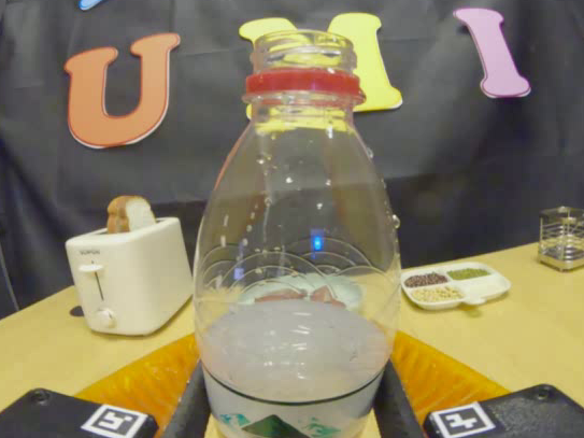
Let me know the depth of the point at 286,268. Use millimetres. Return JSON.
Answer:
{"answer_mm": 90}
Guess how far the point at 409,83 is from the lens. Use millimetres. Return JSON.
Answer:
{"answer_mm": 700}
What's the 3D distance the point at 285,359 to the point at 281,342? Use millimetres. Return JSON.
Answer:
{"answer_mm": 6}
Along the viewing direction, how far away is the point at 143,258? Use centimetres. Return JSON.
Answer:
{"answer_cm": 44.4}
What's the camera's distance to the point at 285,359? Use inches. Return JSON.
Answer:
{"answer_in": 3.5}
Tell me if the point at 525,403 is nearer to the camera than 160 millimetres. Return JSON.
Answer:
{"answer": true}
